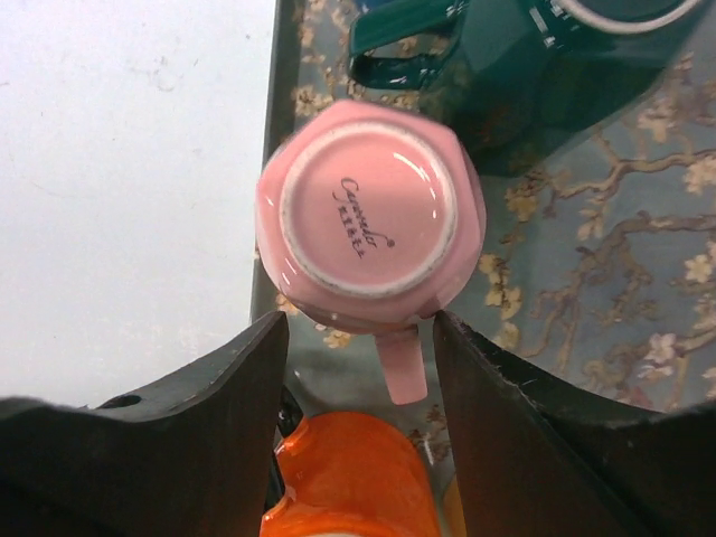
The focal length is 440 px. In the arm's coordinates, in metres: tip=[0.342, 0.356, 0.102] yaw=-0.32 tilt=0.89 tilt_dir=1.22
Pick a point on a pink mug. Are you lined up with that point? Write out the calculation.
Pink mug: pixel (371, 204)
Spot straight below the gripper: (359, 320)
Gap right in the picture ~ 0.003 m
Gap up in the picture ~ 0.035 m
Picture right, in the arm's axes = (cos(yaw), sin(yaw)) = (cos(-0.32), sin(-0.32)) = (0.949, -0.315)
Picture up, in the arm's axes = (-sin(yaw), cos(yaw)) = (0.315, 0.949)
Move = gap right * picture right + gap up * picture up = 0.003 * (0.949, -0.315) + 0.035 * (0.315, 0.949) = (0.014, 0.032) m
Goal = tip + move = (0.342, 0.356) + (0.014, 0.032) = (0.356, 0.388) m
Distance to move = sqrt(0.014**2 + 0.032**2) = 0.035 m
Lined up (within 0.02 m)? 0.035 >= 0.02, so no
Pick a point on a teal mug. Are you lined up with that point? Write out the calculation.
Teal mug: pixel (528, 73)
Spot straight below the gripper: (359, 320)
Gap right in the picture ~ 0.051 m
Gap up in the picture ~ 0.077 m
Picture right, in the arm's axes = (cos(yaw), sin(yaw)) = (cos(-0.32), sin(-0.32)) = (0.949, -0.315)
Picture up, in the arm's axes = (-sin(yaw), cos(yaw)) = (0.315, 0.949)
Move = gap right * picture right + gap up * picture up = 0.051 * (0.949, -0.315) + 0.077 * (0.315, 0.949) = (0.073, 0.057) m
Goal = tip + move = (0.342, 0.356) + (0.073, 0.057) = (0.415, 0.413) m
Distance to move = sqrt(0.073**2 + 0.057**2) = 0.093 m
Lined up (within 0.02 m)? 0.093 >= 0.02, so no
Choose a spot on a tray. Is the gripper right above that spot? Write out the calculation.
Tray: pixel (593, 284)
Spot straight below the gripper: (359, 320)
Gap right in the picture ~ 0.127 m
Gap up in the picture ~ 0.009 m
Picture right, in the arm's axes = (cos(yaw), sin(yaw)) = (cos(-0.32), sin(-0.32)) = (0.949, -0.315)
Picture up, in the arm's axes = (-sin(yaw), cos(yaw)) = (0.315, 0.949)
Move = gap right * picture right + gap up * picture up = 0.127 * (0.949, -0.315) + 0.009 * (0.315, 0.949) = (0.123, -0.031) m
Goal = tip + move = (0.342, 0.356) + (0.123, -0.031) = (0.465, 0.325) m
Distance to move = sqrt(0.123**2 + (-0.031)**2) = 0.127 m
Lined up (within 0.02 m)? 0.127 >= 0.02, so no
